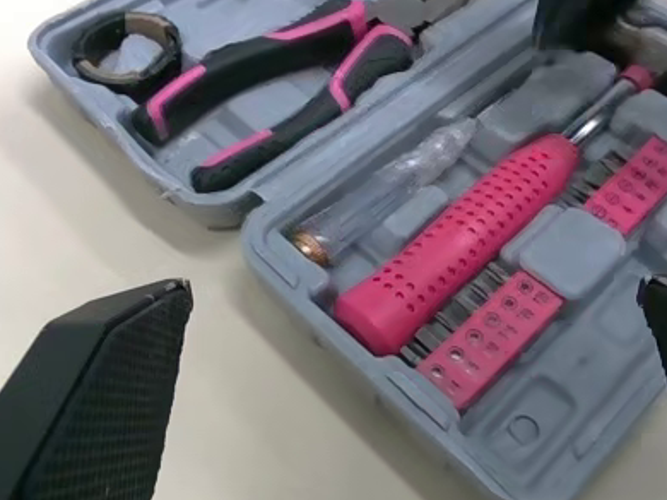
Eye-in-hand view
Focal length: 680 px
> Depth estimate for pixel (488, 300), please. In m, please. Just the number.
0.192
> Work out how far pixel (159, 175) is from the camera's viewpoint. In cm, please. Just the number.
22.2
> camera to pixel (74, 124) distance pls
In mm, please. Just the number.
265
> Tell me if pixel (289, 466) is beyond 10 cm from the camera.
yes
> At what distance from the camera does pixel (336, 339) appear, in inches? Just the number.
7.2
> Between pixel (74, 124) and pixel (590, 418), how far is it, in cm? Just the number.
21.3
